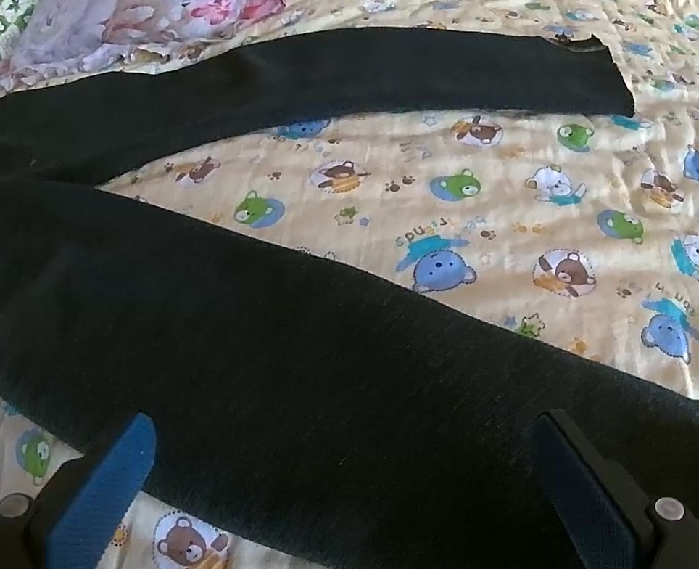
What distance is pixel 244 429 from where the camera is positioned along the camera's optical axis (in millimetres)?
150

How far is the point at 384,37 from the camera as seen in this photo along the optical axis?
309 millimetres

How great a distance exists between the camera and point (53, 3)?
0.410 metres

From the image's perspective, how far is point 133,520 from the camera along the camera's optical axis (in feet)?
0.469

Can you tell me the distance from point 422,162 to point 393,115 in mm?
51

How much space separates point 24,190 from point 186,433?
25.5cm

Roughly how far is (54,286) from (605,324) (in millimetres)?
276

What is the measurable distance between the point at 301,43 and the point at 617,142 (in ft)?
0.819

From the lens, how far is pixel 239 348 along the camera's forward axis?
0.170m

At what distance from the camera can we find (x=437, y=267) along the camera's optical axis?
19.8 centimetres

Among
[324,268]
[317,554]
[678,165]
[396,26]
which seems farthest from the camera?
[396,26]

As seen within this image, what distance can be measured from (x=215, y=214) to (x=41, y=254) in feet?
0.384

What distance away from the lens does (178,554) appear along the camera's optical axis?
13.4 cm

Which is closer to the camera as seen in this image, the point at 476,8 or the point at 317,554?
the point at 317,554

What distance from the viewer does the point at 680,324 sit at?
162 mm

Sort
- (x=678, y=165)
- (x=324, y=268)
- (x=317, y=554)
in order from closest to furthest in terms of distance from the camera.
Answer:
(x=317, y=554) < (x=324, y=268) < (x=678, y=165)

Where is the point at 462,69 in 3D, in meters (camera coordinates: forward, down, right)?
(0.277, -0.149, 0.079)

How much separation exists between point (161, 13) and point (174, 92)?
0.509 feet

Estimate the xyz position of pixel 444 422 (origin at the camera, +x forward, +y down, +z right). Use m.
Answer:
(0.138, 0.045, 0.031)

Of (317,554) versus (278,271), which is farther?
(278,271)

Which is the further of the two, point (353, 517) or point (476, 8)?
point (476, 8)

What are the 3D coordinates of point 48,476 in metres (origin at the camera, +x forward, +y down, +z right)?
(0.155, 0.088, -0.137)

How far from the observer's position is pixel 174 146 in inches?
11.15
